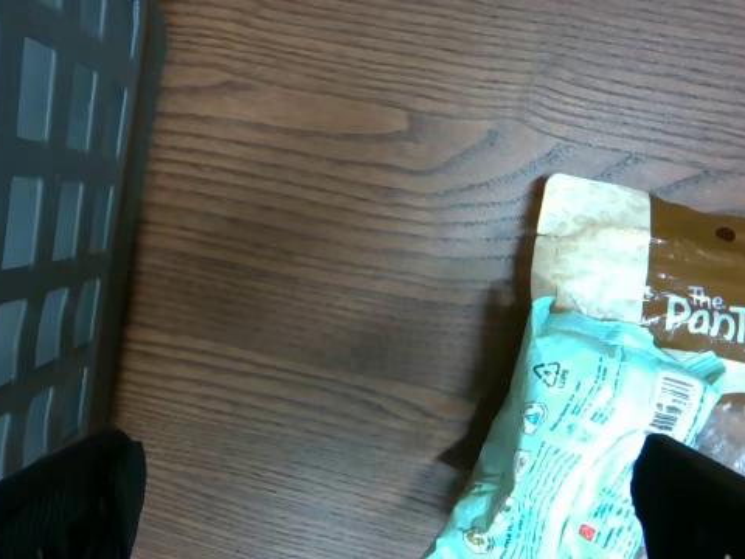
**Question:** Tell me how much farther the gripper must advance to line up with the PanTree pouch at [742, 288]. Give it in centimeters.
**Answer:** 10.4 centimetres

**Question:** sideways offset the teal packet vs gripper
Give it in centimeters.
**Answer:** right 8.1 centimetres

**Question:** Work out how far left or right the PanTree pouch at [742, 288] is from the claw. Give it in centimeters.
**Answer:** right 14.4 centimetres

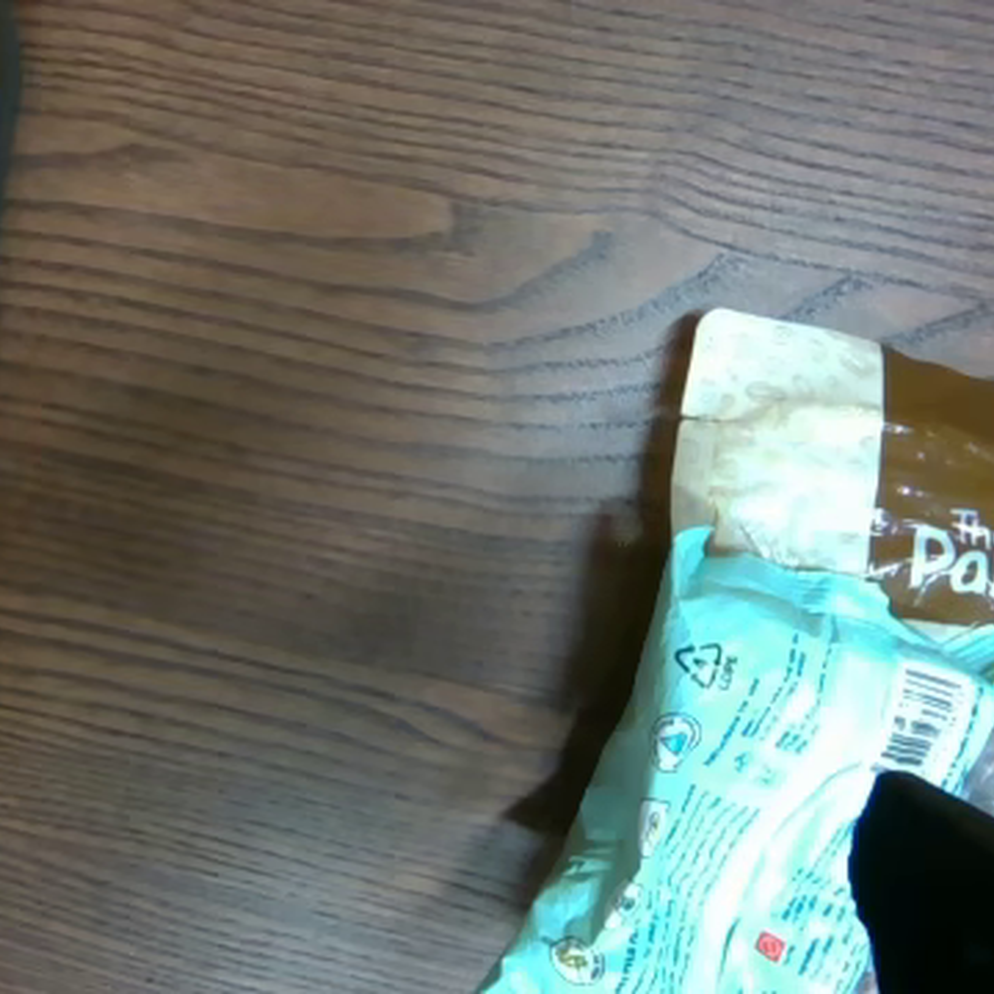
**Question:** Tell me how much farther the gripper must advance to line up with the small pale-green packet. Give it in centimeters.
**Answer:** 7.4 centimetres

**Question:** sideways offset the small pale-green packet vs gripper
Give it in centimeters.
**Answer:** right 8.1 centimetres

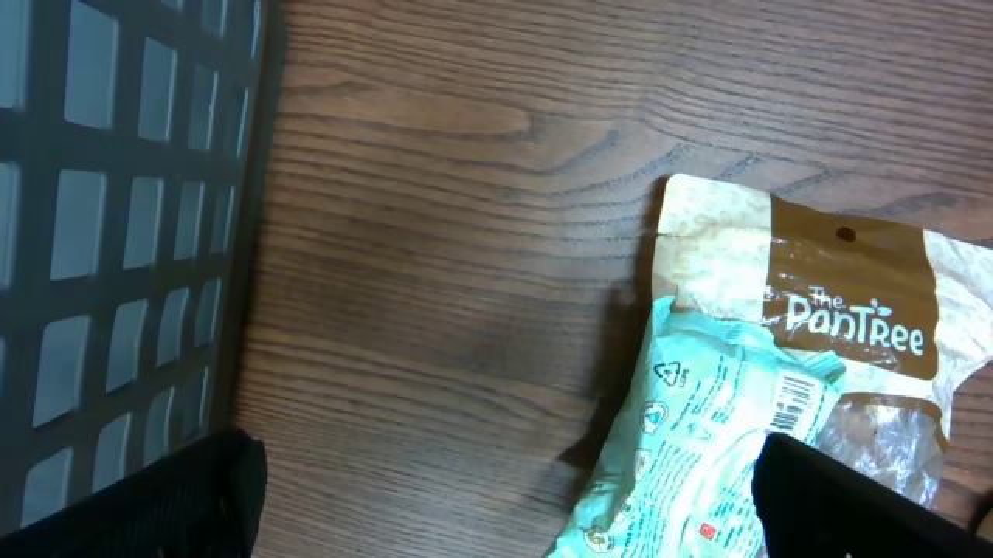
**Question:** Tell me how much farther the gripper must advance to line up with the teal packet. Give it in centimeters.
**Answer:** 7.4 centimetres

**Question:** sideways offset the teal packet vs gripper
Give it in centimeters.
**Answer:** right 8.1 centimetres

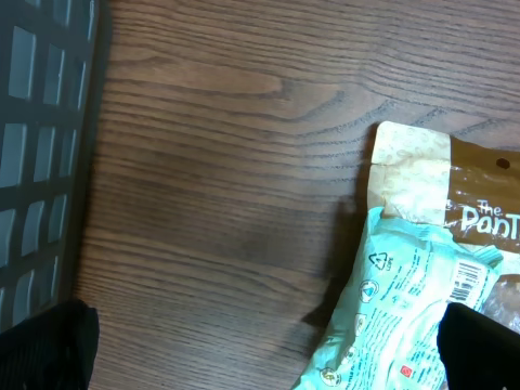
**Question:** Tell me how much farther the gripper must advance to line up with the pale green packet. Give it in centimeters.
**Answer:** 7.4 centimetres

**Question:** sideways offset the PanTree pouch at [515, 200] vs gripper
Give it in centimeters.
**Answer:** right 14.4 centimetres

